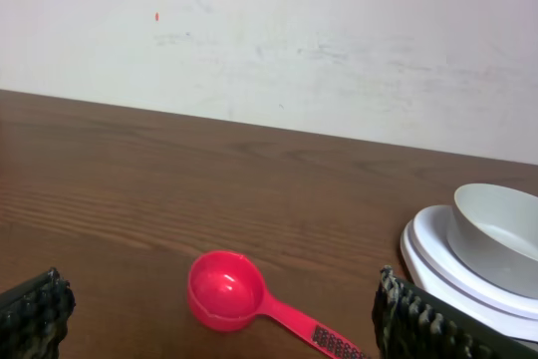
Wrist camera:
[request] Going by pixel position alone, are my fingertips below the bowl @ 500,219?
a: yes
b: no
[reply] a
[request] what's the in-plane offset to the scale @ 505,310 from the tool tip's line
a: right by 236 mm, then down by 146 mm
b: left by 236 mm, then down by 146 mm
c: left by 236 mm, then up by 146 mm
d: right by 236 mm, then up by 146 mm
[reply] a
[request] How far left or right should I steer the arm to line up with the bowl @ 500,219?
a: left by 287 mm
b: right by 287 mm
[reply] b
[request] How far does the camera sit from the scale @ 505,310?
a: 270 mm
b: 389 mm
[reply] a
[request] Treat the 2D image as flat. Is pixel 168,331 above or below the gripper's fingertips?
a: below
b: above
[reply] a
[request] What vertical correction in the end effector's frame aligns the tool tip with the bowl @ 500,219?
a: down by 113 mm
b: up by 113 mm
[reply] a
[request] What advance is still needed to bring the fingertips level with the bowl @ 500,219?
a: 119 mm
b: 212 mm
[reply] b
